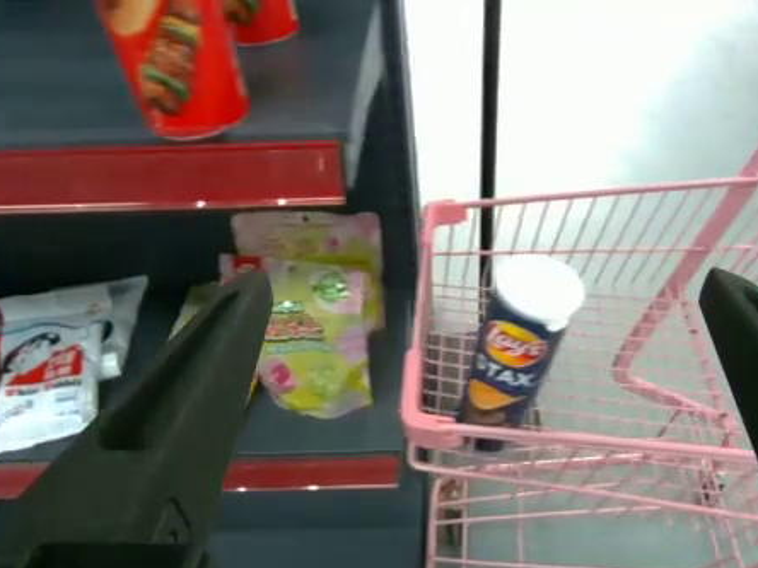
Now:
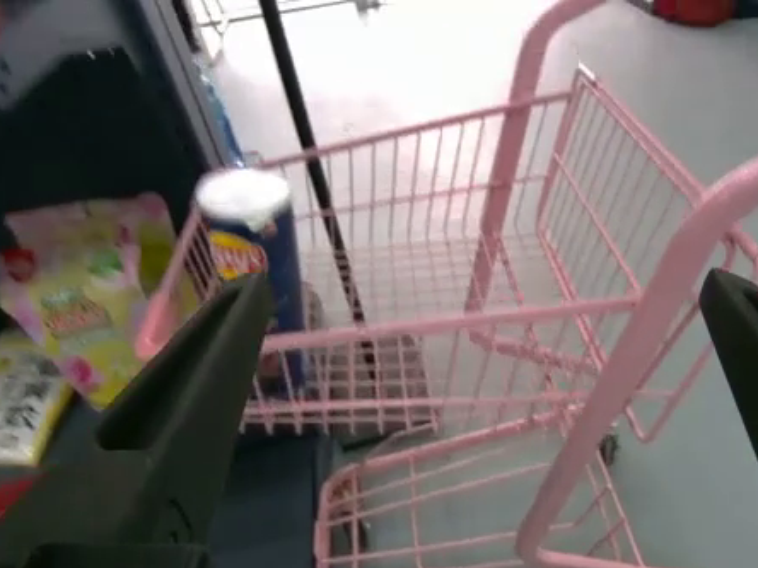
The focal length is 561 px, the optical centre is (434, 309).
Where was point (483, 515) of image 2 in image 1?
[581, 539]
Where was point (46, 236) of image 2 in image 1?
[263, 235]
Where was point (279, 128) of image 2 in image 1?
hidden
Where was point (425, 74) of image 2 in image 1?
[547, 46]
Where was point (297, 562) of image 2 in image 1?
[407, 553]
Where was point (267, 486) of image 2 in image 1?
hidden
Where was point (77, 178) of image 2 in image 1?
hidden
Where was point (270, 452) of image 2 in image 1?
hidden
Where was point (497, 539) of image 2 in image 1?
[594, 566]
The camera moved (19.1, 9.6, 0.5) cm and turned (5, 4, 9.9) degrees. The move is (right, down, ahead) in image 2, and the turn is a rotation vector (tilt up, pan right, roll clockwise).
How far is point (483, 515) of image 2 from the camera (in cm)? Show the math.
In image 1: (581, 539)
Lens distortion: small
With the camera's turn undone = (581, 539) rotated by (-5, -4, -9.9) degrees = (587, 567)
Shift in x = 587 − 483 = 104 px
Pixels from centre = 587 − 434 = 153 px
Depth = (focal length × move right − pixels from centre × move ahead) / shift = (561 × 19.1 − 153 × 0.5) / 104 = (10715.1 − 76.5) / 104 = 10638.6 / 104 = 102.3 cm
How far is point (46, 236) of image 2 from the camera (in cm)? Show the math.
In image 1: (263, 235)
Lens distortion: small
With the camera's turn undone = (263, 235) rotated by (-5, -4, -9.9) degrees = (214, 317)
Shift in x = 214 − 46 = 168 px
Pixels from centre = 214 − 434 = -220 px
Depth = (focal length × move right − pixels from centre × move ahead) / shift = (561 × 19.1 − (-220) × 0.5) / 168 = (10715.1 − (-110)) / 168 = 10825.1 / 168 = 64.4 cm
